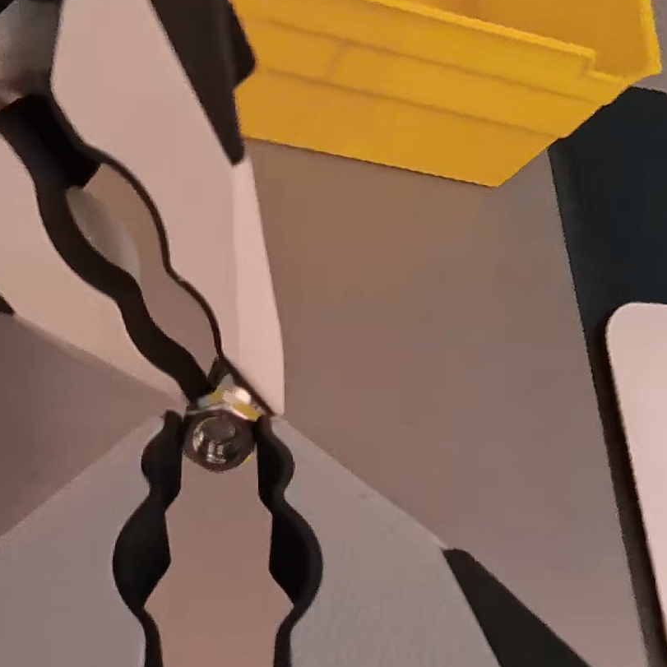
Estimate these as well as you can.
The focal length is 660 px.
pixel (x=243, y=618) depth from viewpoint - 27 cm.
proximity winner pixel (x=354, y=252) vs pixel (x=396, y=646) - Pixel (x=396, y=646).
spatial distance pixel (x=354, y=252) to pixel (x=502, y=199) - 11 cm.
